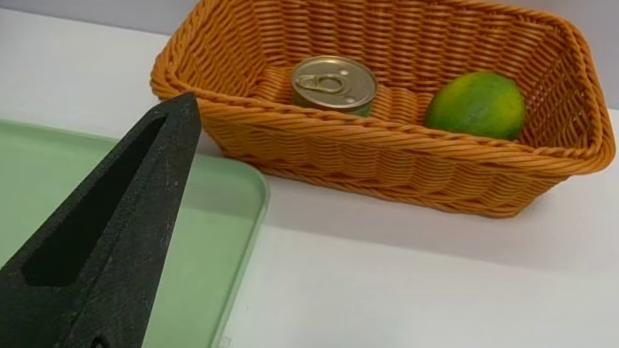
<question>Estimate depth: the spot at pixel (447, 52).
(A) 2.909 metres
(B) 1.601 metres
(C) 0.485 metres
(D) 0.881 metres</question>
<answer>C</answer>
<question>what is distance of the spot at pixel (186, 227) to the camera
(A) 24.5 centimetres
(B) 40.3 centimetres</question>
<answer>B</answer>
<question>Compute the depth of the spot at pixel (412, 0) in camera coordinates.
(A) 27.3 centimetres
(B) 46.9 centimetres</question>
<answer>B</answer>
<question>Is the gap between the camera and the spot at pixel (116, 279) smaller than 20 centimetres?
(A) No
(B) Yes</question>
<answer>B</answer>
